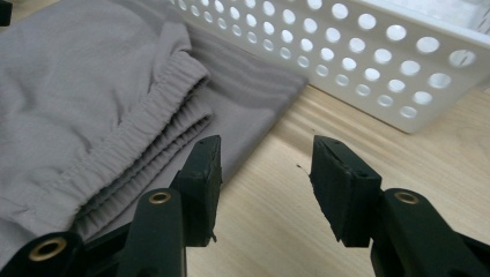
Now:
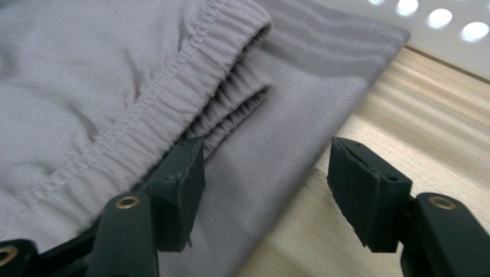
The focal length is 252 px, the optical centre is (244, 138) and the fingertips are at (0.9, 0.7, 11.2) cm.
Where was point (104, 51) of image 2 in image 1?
[98, 91]
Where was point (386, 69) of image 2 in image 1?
[295, 101]
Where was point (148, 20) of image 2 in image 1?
[130, 69]
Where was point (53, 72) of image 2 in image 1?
[62, 105]
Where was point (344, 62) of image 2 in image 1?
[264, 98]
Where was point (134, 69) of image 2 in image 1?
[118, 104]
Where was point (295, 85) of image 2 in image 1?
[230, 114]
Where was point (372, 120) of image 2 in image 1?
[283, 138]
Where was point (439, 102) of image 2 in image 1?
[330, 125]
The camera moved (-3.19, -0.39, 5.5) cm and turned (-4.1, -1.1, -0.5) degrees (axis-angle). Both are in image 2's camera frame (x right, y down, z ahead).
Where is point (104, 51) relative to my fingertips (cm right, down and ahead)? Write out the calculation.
In image 1: (98, 91)
Lens distortion: small
With the camera's turn undone = (98, 91) rotated by (4.1, 1.1, 0.5) degrees = (103, 71)
Parallax in y = 71 - 51 = 20 px
Pixels from centre = 71 - 138 = -67 px
Depth = (focal length × move down - pixels from centre × move ahead) / parallax = (252 × (-0.39) - (-67) × 5.5) / 20 = (-98.28 - (-368.5)) / 20 = 270.22 / 20 = 13.5 cm
Right of the camera = (x - centre x) × depth / focal length = (104 - 244) × 13.5 / 252 = -7.5 cm
Down from the camera = (y - centre y) × depth / focal length = (51 - 138) × 13.5 / 252 = -4.7 cm
From the fingertips = (right, down, depth) - fingertips = (-7.5, -4.7, 13.5) - (0.9, 0.7, 11.2) = (-8.4, -5.4, 2.3) cm
Is that point where the fingertips would close? no
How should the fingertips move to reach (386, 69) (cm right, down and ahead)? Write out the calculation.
In image 1: (295, 101)
Lens distortion: small
With the camera's turn undone = (295, 101) rotated by (4.1, 1.1, 0.5) degrees = (301, 83)
Parallax in x = 301 - 386 = -85 px
Pixels from centre = 301 - 244 = 57 px
Depth = (focal length × move right - pixels from centre × move ahead) / parallax = (252 × (-3.19) - 57 × 5.5) / (-85) = (-803.88 - 313.5) / (-85) = -1117.38 / (-85) = 13.1 cm
Right of the camera = (x - centre x) × depth / focal length = (386 - 244) × 13.1 / 252 = 7.4 cm
Down from the camera = (y - centre y) × depth / focal length = (69 - 138) × 13.1 / 252 = -3.6 cm
From the fingertips = (right, down, depth) - fingertips = (7.4, -3.6, 13.1) - (0.9, 0.7, 11.2) = (6.5, -4.3, 1.9) cm
Is that point where the fingertips would close? no
